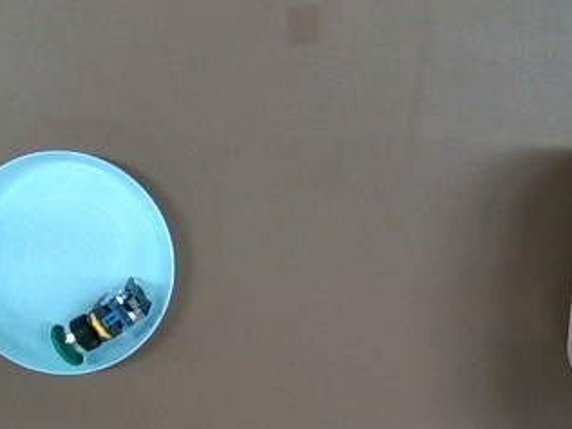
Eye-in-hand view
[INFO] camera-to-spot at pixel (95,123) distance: 55.9 centimeters
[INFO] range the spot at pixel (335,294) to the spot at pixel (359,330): 3.6 centimeters
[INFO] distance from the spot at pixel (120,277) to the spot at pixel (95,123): 12.8 centimeters
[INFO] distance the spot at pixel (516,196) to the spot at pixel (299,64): 20.4 centimeters
